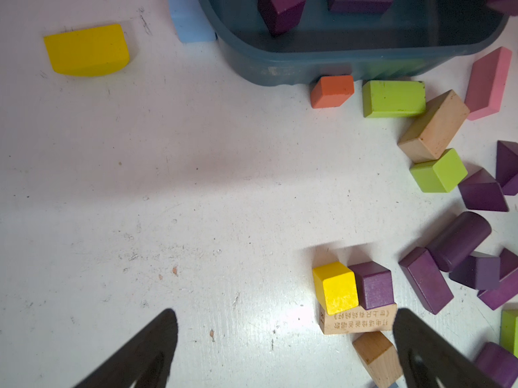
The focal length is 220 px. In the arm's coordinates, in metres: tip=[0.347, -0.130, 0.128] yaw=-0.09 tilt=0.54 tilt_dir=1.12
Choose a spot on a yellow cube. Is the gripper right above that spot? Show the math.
Yellow cube: pixel (334, 287)
Where the gripper would land: (260, 259)
Error right in the picture ≈ 0.060 m
Error up in the picture ≈ -0.018 m
Picture right, in the arm's axes = (cos(yaw), sin(yaw)) = (cos(-0.09), sin(-0.09)) = (0.996, -0.090)
Picture up, in the arm's axes = (-sin(yaw), cos(yaw)) = (0.090, 0.996)
Move = error right * picture right + error up * picture up = 0.060 * (0.996, -0.090) + (-0.018) * (0.090, 0.996) = (0.058, -0.023) m
Goal = tip + move = (0.347, -0.130) + (0.058, -0.023) = (0.405, -0.153) m
Length of the move = sqrt(0.058^2 + (-0.023)^2) = 0.062 m
Lined up (within 0.02 m)? 0.062 >= 0.02, so no
